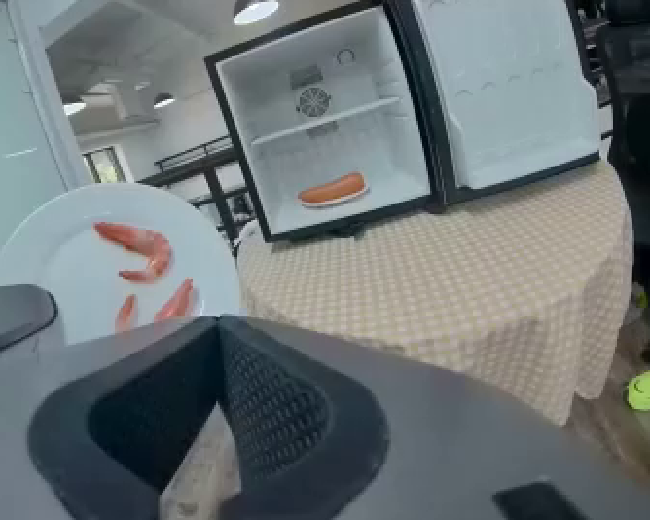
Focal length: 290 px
range to the point at (176, 8) (centimetres): 273.1
the shrimp plate at (117, 254) camera range (centimetres): 15.3
